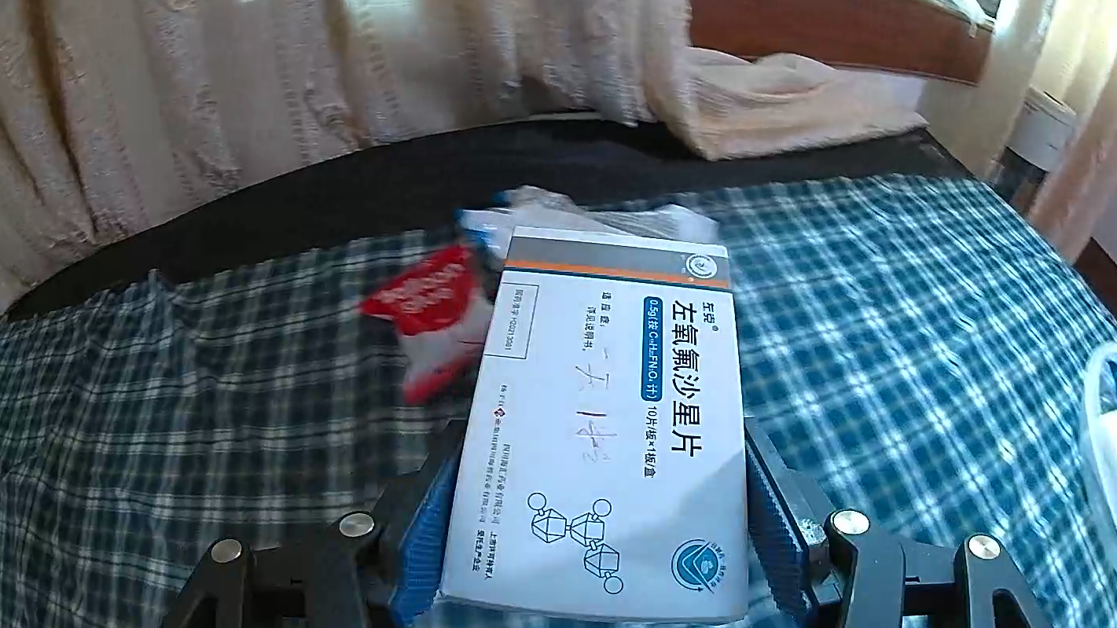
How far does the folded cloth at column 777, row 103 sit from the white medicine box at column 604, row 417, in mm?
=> 375 millimeters
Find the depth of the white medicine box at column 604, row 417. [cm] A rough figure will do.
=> 10 centimeters
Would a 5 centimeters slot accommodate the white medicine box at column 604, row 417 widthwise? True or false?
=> false
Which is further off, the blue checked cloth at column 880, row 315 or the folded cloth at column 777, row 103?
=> the folded cloth
